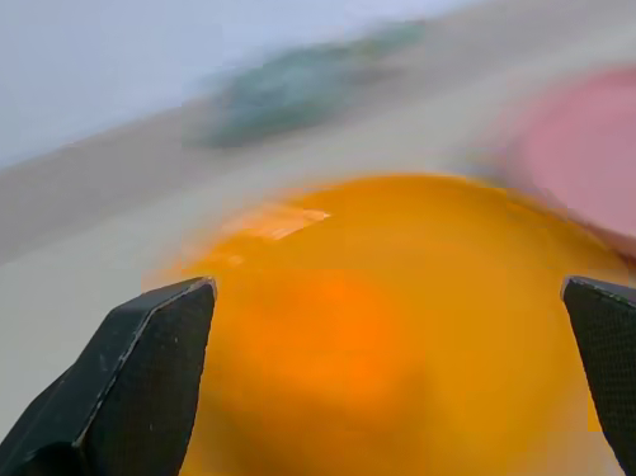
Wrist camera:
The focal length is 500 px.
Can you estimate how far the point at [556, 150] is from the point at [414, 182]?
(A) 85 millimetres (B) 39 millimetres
(A) 85 millimetres
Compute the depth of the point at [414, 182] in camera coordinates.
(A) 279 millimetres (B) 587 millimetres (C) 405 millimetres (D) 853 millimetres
(A) 279 millimetres
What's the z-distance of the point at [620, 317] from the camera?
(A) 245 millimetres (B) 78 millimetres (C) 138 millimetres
(B) 78 millimetres
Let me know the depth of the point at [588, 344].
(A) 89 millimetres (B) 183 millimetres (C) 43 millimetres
(A) 89 millimetres
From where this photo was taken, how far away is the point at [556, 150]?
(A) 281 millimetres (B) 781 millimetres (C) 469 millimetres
(A) 281 millimetres
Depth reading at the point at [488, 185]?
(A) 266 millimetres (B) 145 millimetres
(A) 266 millimetres
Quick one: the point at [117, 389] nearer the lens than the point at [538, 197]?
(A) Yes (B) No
(A) Yes
